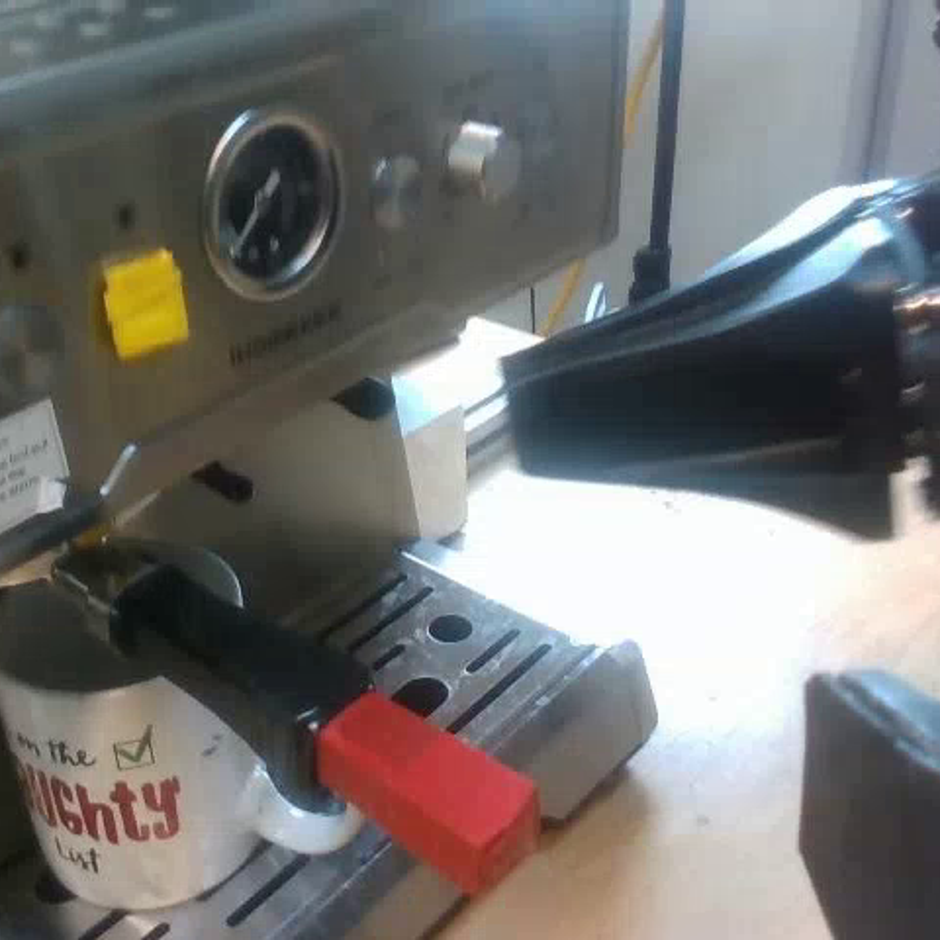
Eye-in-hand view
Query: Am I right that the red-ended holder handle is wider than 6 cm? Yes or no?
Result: no
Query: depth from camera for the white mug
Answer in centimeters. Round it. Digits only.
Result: 36
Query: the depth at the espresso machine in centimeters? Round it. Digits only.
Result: 25
